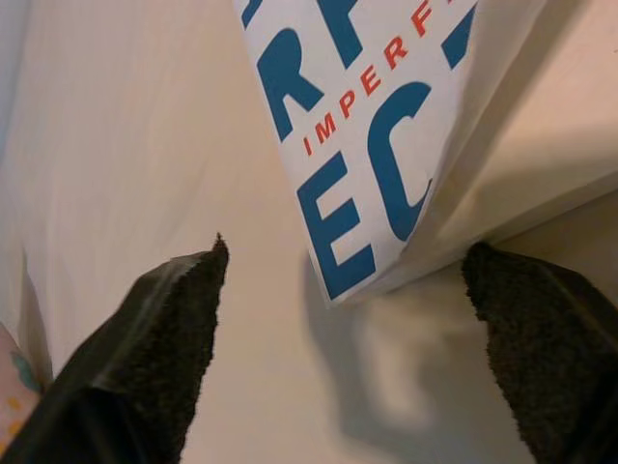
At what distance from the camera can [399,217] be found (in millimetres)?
98

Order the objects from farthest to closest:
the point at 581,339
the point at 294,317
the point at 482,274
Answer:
the point at 294,317
the point at 482,274
the point at 581,339

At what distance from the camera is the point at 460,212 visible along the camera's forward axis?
0.295 ft

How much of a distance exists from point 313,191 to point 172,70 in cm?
16.5

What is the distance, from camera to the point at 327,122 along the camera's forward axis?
119 millimetres

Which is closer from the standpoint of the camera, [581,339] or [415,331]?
[581,339]

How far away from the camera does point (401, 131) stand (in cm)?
9.7

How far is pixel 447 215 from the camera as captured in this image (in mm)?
92

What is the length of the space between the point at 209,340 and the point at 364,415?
6.4cm

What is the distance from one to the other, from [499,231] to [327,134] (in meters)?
0.057

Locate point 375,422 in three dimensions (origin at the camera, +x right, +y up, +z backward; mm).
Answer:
(20, -62, -121)

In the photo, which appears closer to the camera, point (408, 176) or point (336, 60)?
point (408, 176)

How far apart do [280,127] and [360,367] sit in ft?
0.282

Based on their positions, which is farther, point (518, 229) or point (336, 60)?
point (336, 60)

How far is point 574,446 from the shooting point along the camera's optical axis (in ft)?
0.210

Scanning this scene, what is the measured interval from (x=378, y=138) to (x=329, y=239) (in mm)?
34

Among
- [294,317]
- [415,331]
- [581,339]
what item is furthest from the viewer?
[294,317]

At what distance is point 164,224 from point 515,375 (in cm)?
20.8

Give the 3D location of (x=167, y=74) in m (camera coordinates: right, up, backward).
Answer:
(-0.090, 0.094, -0.242)

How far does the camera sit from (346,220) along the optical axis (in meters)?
0.113

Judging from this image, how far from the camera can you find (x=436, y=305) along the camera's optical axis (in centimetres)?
10.6

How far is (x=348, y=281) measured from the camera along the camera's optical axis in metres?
0.115

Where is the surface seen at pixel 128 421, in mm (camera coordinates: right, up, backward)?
(-28, -30, -59)
